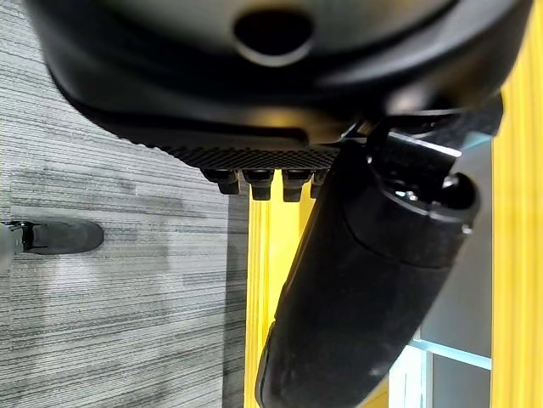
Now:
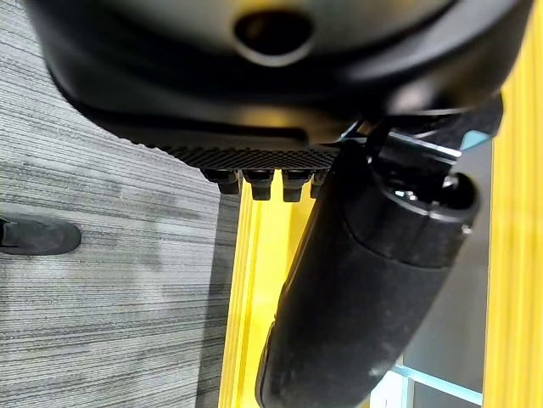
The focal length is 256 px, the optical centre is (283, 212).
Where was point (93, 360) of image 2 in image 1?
[126, 347]
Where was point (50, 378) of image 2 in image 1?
[89, 366]
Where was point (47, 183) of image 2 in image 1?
[67, 185]
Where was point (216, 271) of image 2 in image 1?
[232, 258]
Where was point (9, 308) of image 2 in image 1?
[46, 304]
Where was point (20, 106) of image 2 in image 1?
[34, 114]
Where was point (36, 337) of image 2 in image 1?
[73, 329]
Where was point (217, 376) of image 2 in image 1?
[241, 357]
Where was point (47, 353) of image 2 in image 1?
[84, 343]
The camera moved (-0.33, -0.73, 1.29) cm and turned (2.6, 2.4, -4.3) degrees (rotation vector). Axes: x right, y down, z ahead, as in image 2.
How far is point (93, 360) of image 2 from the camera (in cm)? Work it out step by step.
Same point in image 1: (126, 347)
Lens distortion: small
Without the rotation = (126, 347) rotated by (-2.6, -2.4, 4.3) degrees = (96, 353)
Parallax in y = 353 - 360 = -7 px, too small to triangulate
Depth: about 48.3 cm
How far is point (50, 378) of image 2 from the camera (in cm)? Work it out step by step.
Same point in image 1: (89, 366)
Lens distortion: small
Without the rotation = (89, 366) rotated by (-2.6, -2.4, 4.3) degrees = (53, 372)
Parallax in y = 372 - 378 = -6 px, too small to triangulate
Depth: about 44.6 cm
